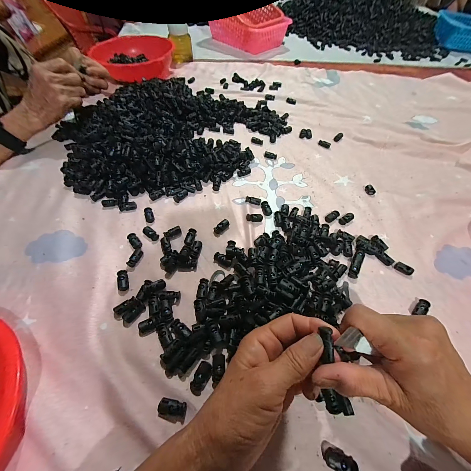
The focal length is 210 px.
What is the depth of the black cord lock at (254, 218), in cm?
35.5
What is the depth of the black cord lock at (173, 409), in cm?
21.6
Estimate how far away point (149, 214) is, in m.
0.353
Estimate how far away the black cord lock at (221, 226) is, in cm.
34.9
